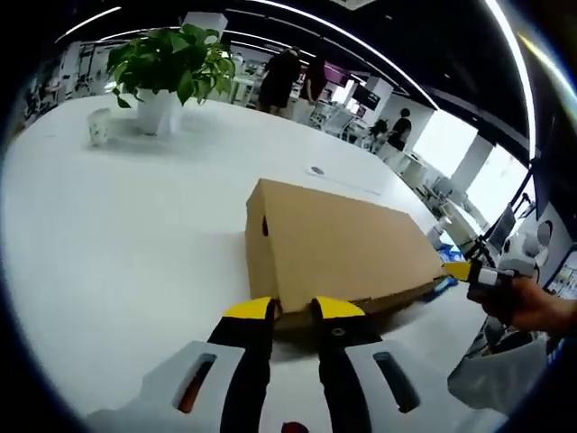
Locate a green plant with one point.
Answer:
[170,64]

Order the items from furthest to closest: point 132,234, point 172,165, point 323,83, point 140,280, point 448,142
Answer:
point 448,142, point 323,83, point 172,165, point 132,234, point 140,280

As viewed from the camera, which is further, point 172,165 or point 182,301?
point 172,165

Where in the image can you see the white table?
(107,226)

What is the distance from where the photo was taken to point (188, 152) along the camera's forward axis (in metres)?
0.364

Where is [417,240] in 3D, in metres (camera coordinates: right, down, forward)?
(0.185, 0.039, 0.244)

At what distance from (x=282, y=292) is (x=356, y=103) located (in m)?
4.266

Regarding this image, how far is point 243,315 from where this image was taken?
0.087 m

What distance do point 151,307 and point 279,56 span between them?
2.924 meters

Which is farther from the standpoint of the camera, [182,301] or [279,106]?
[279,106]

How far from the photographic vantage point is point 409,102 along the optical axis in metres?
4.895

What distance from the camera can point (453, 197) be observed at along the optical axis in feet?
10.013

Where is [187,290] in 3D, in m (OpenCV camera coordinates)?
(-0.116, 0.082, 0.171)

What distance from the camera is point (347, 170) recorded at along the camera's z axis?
662mm

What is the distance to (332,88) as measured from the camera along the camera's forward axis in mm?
3125

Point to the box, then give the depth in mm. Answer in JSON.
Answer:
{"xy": [338, 246], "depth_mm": 172}

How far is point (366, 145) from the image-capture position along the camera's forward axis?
10.811 feet

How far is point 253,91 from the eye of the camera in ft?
8.094

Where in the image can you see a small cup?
(96,126)

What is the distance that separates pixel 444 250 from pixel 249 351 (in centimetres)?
55.3

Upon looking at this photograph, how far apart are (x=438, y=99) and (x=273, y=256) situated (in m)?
6.375
